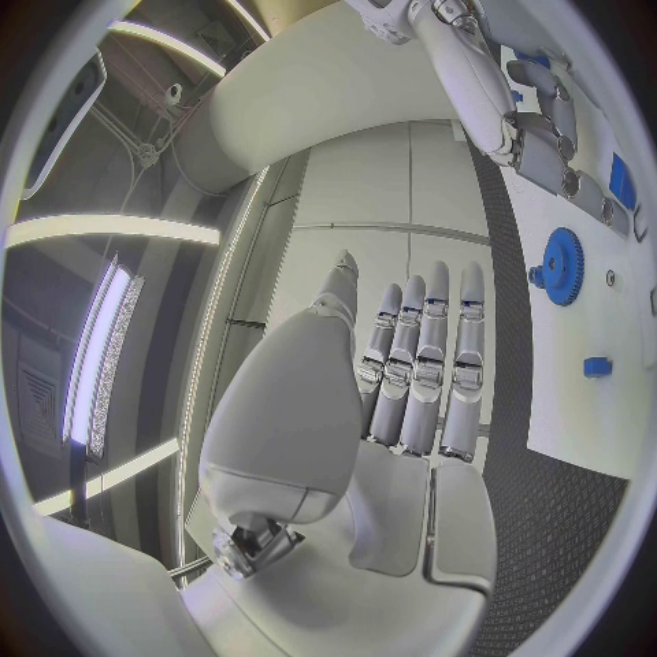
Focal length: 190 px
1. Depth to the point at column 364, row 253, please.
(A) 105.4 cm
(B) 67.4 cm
(A)
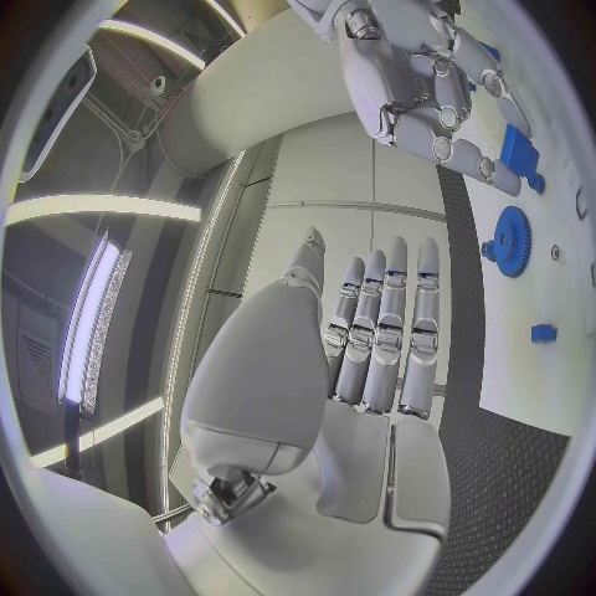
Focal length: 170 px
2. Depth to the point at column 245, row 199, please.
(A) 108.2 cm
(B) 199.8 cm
(B)
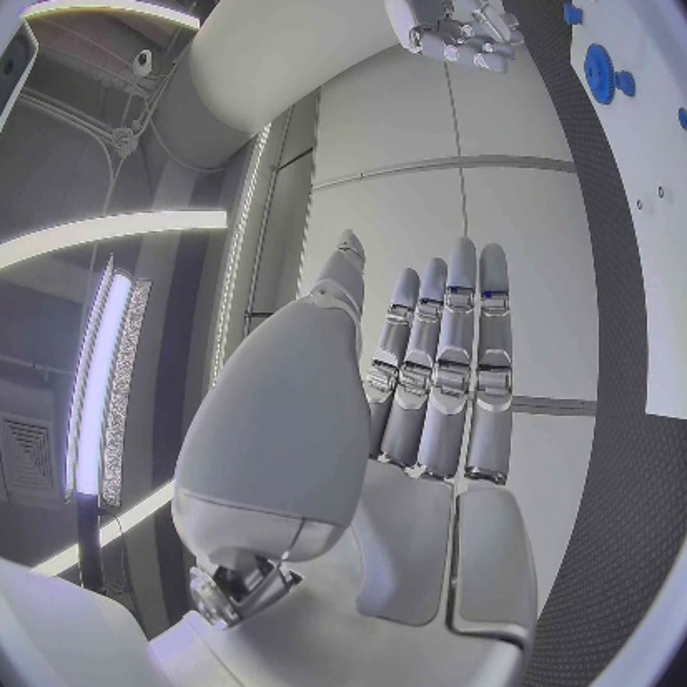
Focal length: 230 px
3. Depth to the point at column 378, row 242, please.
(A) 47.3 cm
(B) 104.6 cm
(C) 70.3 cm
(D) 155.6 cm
(B)
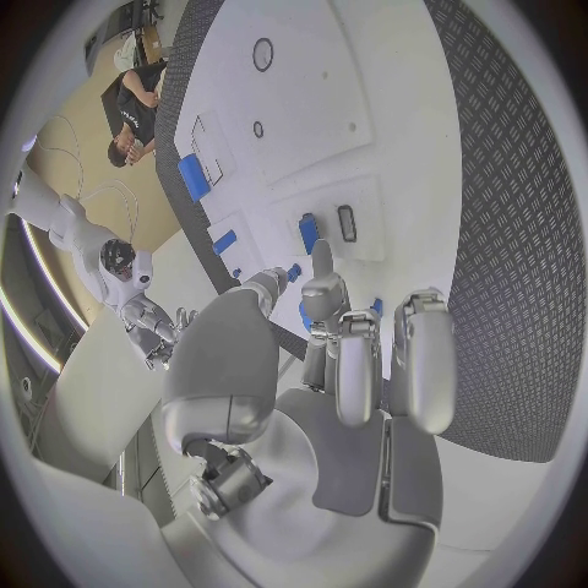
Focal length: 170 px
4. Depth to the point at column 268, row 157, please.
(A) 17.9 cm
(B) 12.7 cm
(B)
